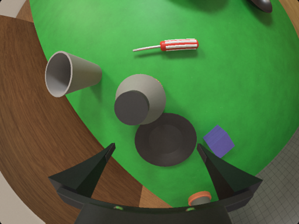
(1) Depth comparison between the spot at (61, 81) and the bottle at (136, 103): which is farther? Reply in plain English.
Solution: The spot at (61, 81), I'd say.
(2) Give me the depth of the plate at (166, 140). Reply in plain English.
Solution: 265 millimetres or so.
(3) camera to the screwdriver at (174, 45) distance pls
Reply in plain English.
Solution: It's roughly 193 millimetres from the lens.
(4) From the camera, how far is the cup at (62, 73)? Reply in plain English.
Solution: 173 millimetres or so.
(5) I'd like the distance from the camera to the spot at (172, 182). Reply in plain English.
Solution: About 308 millimetres from the camera.
